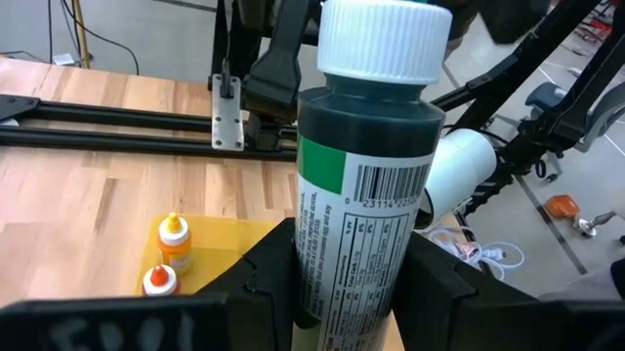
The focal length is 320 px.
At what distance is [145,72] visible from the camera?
5.737 feet

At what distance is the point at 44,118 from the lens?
454 millimetres

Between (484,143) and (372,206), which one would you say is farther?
(484,143)

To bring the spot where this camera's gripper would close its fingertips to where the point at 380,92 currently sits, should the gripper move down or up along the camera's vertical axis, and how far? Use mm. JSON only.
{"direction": "up", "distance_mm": 36}

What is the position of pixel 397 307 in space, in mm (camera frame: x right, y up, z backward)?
(23, -37, -89)

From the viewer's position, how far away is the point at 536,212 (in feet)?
6.880

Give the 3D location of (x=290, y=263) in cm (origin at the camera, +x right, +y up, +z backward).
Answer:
(-0.6, -2.2, -8.0)

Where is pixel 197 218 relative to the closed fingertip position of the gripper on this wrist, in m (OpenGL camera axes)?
(-0.157, -0.031, -0.285)

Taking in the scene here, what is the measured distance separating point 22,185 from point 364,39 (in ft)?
1.662

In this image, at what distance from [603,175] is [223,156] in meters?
3.353

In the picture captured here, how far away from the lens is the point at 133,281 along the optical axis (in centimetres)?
36.8

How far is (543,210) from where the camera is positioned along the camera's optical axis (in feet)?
6.975

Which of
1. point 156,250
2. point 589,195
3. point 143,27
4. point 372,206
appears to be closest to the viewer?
point 372,206

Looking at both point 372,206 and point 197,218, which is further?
point 197,218

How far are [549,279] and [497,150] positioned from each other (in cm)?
146.9

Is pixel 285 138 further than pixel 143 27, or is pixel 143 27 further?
pixel 143 27

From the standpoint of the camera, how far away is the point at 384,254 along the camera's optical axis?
0.073 m

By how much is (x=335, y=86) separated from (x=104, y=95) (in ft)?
1.917

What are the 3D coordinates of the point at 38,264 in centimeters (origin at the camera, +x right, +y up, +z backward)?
(-30.8, -9.6, -34.9)

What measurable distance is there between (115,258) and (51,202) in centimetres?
11.4

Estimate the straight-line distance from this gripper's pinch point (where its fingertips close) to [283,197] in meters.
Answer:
0.402

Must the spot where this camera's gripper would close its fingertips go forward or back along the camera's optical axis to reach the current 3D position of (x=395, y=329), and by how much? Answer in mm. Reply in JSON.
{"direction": "forward", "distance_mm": 320}

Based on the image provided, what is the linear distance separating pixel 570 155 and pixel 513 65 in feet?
9.605

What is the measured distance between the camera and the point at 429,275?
0.236 ft

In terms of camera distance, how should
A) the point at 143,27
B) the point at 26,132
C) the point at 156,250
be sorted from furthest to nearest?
the point at 143,27 → the point at 26,132 → the point at 156,250

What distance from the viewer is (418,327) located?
0.078 meters

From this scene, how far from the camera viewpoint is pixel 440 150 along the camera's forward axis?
0.451 m
